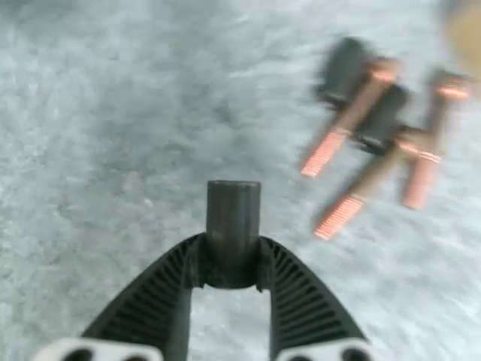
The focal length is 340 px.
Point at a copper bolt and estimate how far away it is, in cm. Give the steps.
Pixel: (383, 71)
Opposite edges: (311, 177), (392, 59)
Apparent span = √((392 − 311)² + (177 − 59)²) = 143 px
Actual span ≈ 7.1 cm
Depth = focal length × actual span / apparent span = 340 × 7.1 / 143 = 16.9 cm
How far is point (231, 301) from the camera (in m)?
0.166
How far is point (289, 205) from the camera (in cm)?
17.3
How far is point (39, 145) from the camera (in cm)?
16.8
